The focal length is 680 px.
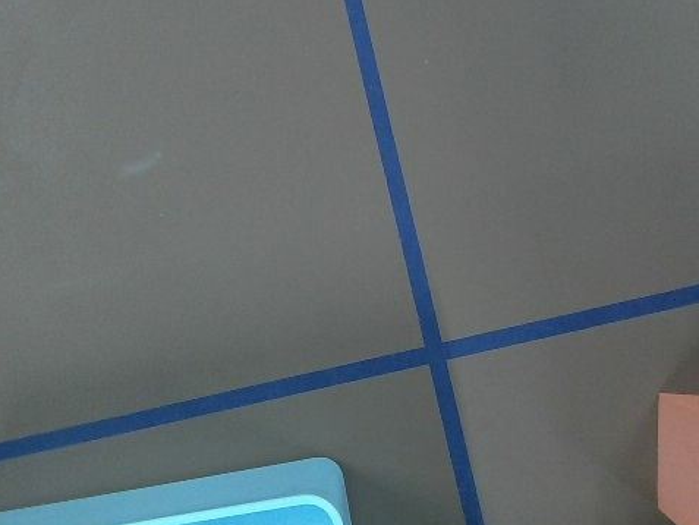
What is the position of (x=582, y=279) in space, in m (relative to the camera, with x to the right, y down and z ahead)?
(0.131, 0.009, 0.381)

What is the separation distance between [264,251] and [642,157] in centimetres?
22.2

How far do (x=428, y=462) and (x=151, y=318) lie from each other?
0.582 feet

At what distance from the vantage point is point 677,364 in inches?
14.82

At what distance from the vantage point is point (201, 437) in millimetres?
394

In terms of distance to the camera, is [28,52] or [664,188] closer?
[664,188]

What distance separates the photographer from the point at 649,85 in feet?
1.24

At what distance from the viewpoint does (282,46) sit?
394mm

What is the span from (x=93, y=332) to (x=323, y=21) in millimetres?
224

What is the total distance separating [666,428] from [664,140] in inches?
6.31

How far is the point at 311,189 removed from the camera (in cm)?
39.2

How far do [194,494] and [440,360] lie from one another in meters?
0.15

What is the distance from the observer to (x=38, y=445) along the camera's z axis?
0.40 m

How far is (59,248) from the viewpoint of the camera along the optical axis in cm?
40.1

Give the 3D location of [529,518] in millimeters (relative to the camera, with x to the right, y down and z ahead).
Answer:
(100, 142, 381)

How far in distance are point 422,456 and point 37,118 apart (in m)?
0.30

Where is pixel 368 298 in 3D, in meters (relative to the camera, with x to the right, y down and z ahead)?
(0.011, 0.020, 0.389)

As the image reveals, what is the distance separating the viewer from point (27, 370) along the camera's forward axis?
401 millimetres

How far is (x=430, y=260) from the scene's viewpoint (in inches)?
15.22
